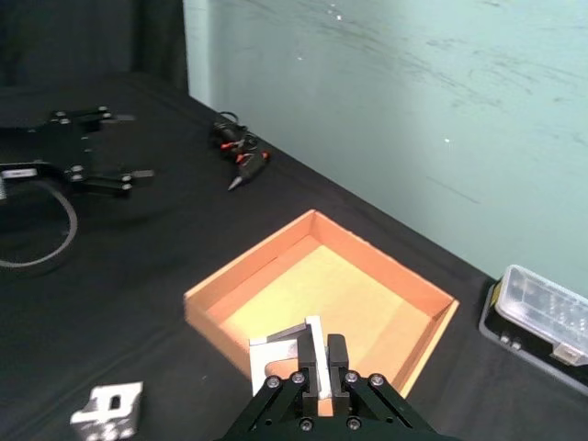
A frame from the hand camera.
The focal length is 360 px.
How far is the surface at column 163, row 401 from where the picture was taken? Around 293 millimetres.
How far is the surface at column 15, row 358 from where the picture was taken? Around 296 millimetres.
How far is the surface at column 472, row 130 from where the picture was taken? Around 676 millimetres.
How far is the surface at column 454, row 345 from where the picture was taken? Around 390 millimetres.
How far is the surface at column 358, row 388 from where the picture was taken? Around 131 millimetres.
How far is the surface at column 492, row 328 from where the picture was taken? Around 397 millimetres.
